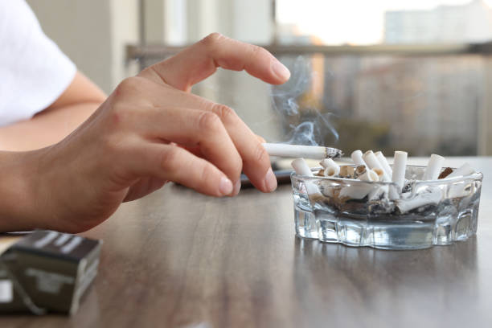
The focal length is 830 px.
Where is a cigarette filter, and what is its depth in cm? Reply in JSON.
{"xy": [399, 169], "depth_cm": 52.0}
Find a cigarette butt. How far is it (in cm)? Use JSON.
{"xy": [420, 200], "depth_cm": 48.9}
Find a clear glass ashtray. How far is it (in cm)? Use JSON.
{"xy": [387, 211], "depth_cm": 48.7}
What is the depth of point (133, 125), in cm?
50.3
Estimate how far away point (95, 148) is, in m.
0.509
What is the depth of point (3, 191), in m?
0.541
